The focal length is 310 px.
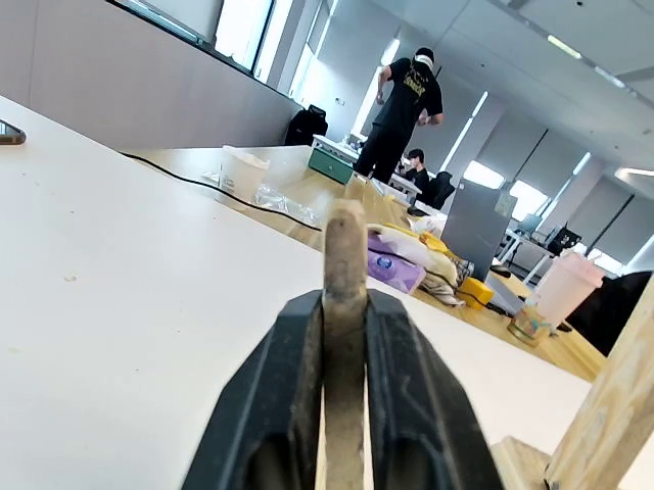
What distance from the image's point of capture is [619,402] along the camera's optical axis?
0.604 ft

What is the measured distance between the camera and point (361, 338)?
3.20 inches

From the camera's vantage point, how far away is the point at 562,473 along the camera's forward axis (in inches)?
8.06

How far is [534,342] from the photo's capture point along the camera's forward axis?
61.5 cm

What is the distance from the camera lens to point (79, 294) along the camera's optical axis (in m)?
0.216

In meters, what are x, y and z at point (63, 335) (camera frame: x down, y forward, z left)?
(0.040, 0.186, 0.165)

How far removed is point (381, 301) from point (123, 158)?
50.8 cm

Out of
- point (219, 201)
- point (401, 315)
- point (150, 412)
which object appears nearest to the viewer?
point (401, 315)

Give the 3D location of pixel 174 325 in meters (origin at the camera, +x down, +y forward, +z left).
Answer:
(0.042, 0.232, 0.122)

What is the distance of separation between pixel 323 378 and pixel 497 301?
29.30 inches

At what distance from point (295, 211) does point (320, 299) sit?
57.2cm

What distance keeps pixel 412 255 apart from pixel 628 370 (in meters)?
0.358

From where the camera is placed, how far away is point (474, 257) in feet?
2.412

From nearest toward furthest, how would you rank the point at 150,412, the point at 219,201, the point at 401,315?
the point at 401,315
the point at 150,412
the point at 219,201

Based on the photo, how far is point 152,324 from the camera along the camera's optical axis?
223 mm

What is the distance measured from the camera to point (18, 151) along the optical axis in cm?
33.5

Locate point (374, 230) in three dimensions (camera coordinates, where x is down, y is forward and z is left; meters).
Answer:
(-0.067, 0.539, -0.066)

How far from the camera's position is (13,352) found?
16.4 cm

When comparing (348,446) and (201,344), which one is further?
(201,344)

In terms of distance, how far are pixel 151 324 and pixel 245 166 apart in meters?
0.352

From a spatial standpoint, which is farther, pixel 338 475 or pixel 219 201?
pixel 219 201

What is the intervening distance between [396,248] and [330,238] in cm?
45.8

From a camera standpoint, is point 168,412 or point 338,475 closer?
point 338,475
